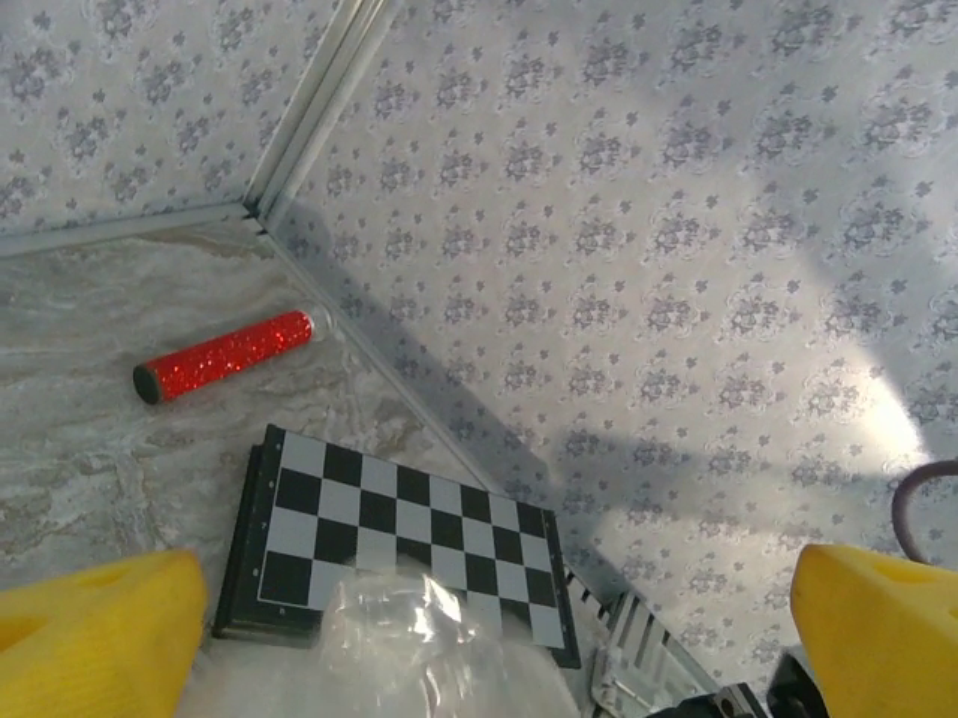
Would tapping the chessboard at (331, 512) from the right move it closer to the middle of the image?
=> No.
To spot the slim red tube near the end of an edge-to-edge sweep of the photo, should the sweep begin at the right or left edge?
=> Right.
